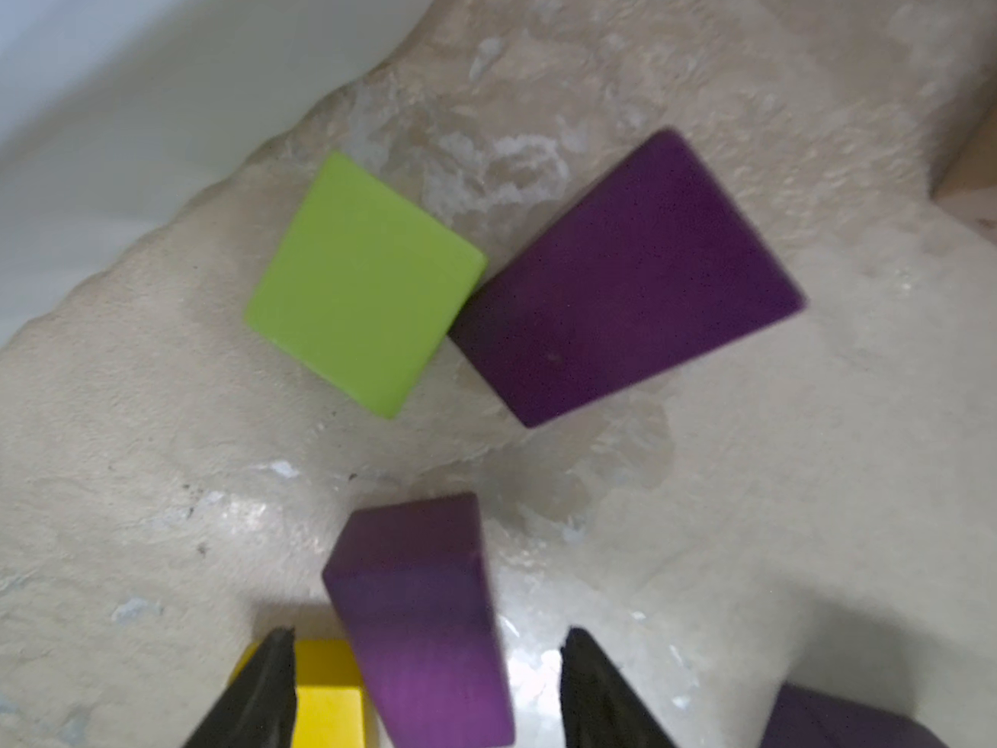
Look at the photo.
tcp to the green cube at (370, 277) along the approach axis, how far
[inches]
0.6 in.
If I want the jaws centered on the green cube at (370, 277) vertically in the wrist view, how far up or down do I go (inches)?
Offset is 2.5 in up.
Tell me the horizontal and vertical moves to align the end effector with the purple cube at (405, 582). [inches]
Jog 0.2 in left and 0.5 in up.
Compute the depth of the purple cube at (405, 582) in camera coordinates. [inches]
Somewhere near 3.6 in.
sideways offset the green cube at (370, 277) vs gripper
[inches]
Approximately 0.4 in left.
